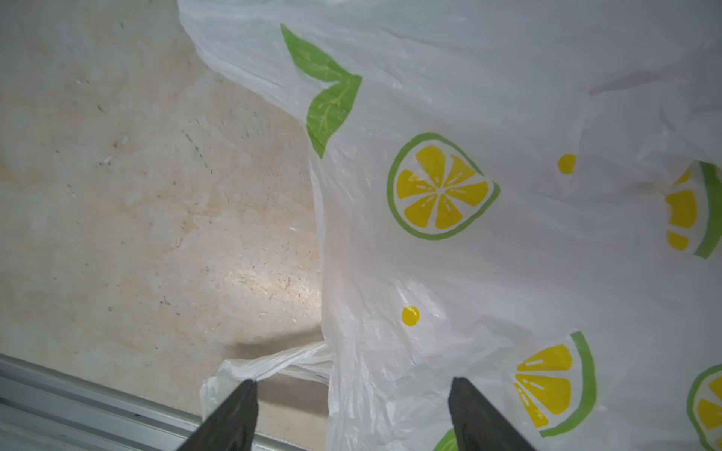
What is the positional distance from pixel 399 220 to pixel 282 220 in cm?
8.4

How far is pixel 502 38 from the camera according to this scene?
0.15 meters

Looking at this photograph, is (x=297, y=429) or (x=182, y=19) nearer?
(x=182, y=19)

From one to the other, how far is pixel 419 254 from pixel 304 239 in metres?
0.08

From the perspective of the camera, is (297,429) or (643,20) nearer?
(643,20)

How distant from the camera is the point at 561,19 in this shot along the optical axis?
14.4 cm

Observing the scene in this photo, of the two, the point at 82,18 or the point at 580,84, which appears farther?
the point at 82,18

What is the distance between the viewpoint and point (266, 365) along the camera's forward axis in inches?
7.91

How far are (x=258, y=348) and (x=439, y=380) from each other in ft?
0.46

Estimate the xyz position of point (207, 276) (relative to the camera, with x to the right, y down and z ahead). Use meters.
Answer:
(-0.117, 0.027, 0.199)

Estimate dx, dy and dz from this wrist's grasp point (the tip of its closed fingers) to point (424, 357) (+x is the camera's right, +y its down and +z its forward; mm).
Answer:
(44, 21, 69)

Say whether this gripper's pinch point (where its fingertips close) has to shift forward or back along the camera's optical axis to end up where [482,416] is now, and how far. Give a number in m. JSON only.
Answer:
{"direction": "back", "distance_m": 0.023}

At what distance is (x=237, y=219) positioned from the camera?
187 millimetres

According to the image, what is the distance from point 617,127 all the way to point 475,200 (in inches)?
3.52

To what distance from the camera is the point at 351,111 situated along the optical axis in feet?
0.52

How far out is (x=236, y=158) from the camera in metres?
0.18

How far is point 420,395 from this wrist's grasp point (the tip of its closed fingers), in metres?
0.10

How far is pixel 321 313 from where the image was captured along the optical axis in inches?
7.64

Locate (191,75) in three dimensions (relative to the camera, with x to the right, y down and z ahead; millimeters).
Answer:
(-112, -105, 172)

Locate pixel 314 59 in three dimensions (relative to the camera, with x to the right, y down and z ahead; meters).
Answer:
(-0.025, -0.102, 0.153)

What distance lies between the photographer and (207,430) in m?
0.07

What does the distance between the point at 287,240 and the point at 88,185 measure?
162mm

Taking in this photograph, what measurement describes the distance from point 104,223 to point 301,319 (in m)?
0.17

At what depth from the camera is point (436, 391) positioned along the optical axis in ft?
0.55

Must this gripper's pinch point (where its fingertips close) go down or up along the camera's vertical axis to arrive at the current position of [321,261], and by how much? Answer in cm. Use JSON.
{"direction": "up", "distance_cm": 3.6}
